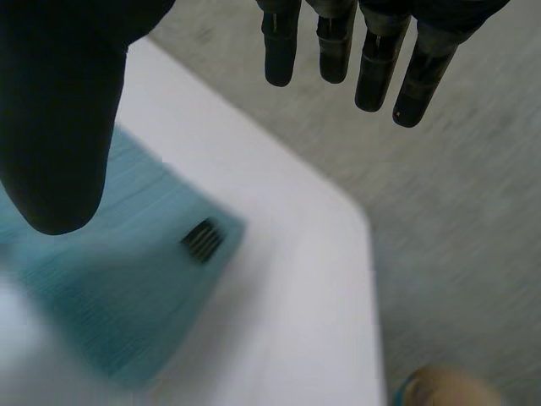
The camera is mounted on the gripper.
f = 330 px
does point (205, 78) exceed 40 cm in distance from the camera
Yes.
If I drew a straight line from point (205, 78) to point (223, 198), how long would it be?
roughly 31.3 cm
Guess how far point (223, 198) is from the lens.
40.6 cm, roughly.
